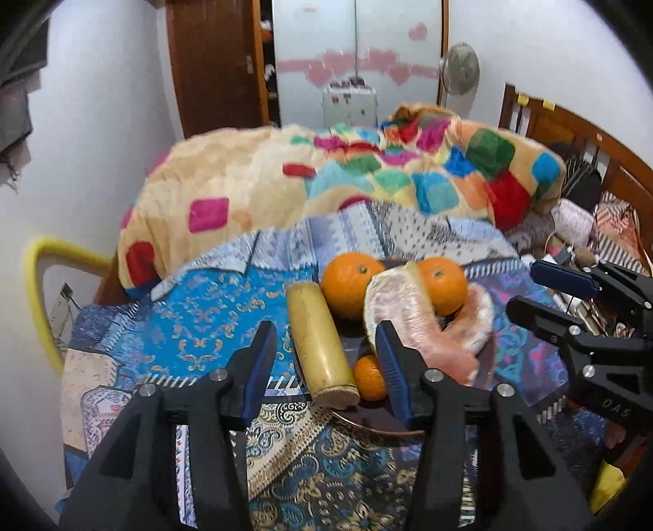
Quick one: how much further out is the surface at (258, 160) than the surface at (241, 235)? Report lengths in cm. Round it. 19 centimetres
What is the Euclidean distance between the surface at (218, 65) and the surface at (258, 160)? Report lengths in cm. Round it. 206 centimetres
Would you say the surface at (218, 65) is behind the surface at (132, 317), depth-wise, from the camera's view? Yes
How far is it from the surface at (450, 353) over to the surface at (518, 128)? Report lengths in cm. Round it. 168 centimetres
Tell me if the surface at (450, 353) is farther away than the surface at (518, 128). No
